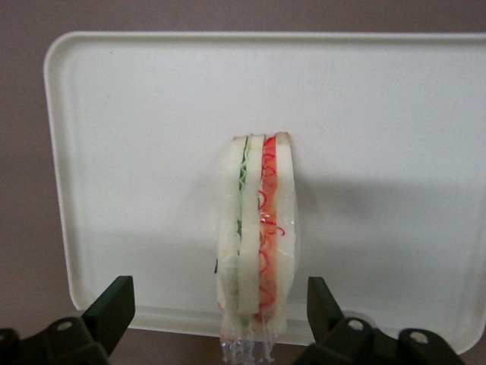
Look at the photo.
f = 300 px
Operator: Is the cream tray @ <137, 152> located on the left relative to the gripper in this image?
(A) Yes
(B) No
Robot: A
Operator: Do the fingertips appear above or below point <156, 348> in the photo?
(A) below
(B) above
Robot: B
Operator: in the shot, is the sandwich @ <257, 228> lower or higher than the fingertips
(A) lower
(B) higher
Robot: B
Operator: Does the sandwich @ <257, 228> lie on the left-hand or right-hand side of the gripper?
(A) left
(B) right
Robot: B
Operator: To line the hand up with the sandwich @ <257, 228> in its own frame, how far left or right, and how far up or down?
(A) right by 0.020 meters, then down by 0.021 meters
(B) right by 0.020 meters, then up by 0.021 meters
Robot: B
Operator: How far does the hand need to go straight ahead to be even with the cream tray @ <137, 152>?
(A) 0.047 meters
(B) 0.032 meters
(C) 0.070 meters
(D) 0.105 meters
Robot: D
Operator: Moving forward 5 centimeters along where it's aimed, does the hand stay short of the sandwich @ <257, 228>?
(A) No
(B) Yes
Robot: A
